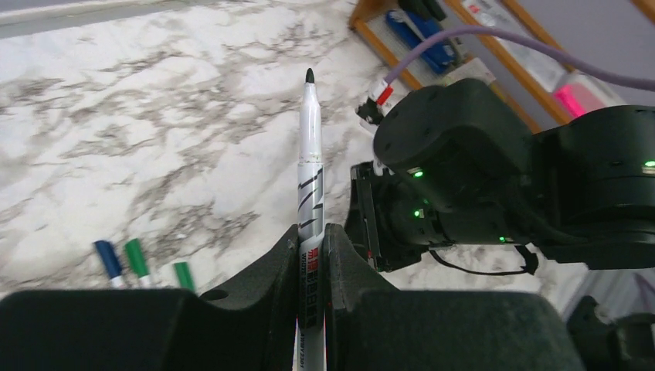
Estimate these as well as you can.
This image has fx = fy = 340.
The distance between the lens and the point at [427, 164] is 0.18 meters.
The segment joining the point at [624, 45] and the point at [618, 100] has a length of 0.15 meters.
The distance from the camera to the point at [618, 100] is 0.46 meters.
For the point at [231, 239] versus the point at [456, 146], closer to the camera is the point at [456, 146].
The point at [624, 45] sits 0.54 meters from the camera.
